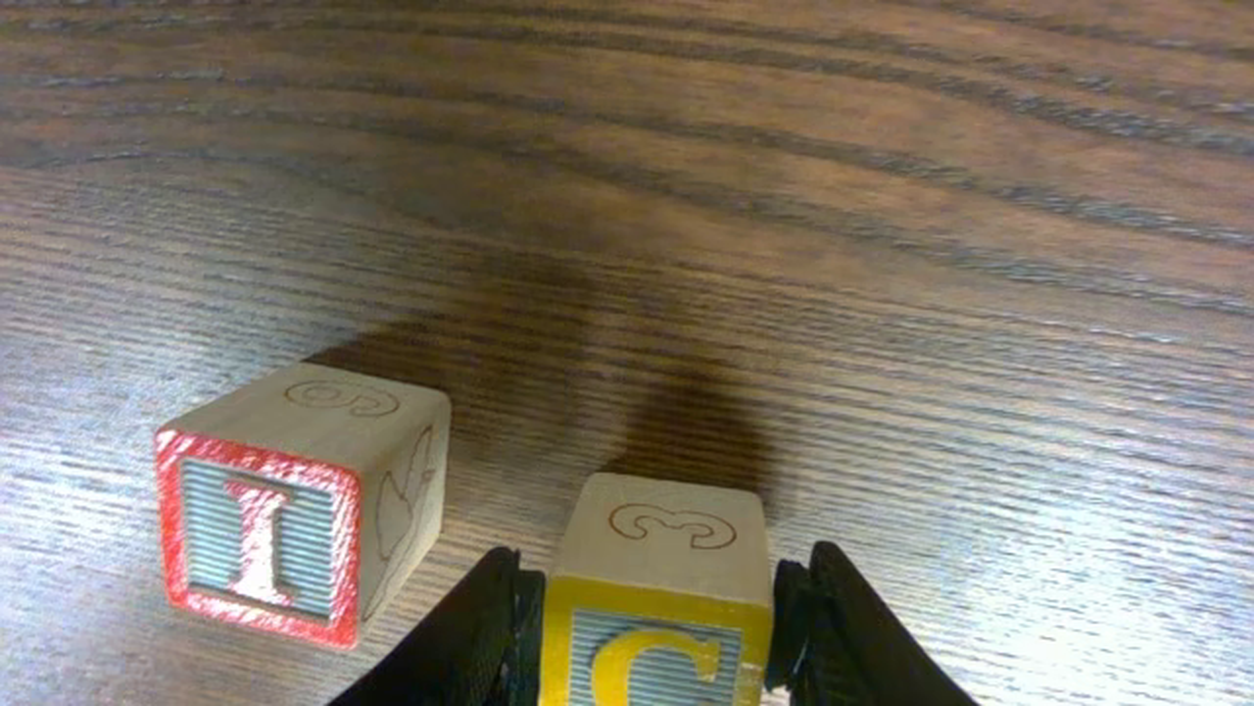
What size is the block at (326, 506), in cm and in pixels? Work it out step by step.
Actual size ~ 4.3 cm
Edge pixels: (158, 470), (438, 530)
Size in pixels = sqrt((438 - 158)**2 + (530 - 470)**2) = 286 px
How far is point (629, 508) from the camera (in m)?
0.097
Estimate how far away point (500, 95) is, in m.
0.096
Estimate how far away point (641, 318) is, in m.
0.102
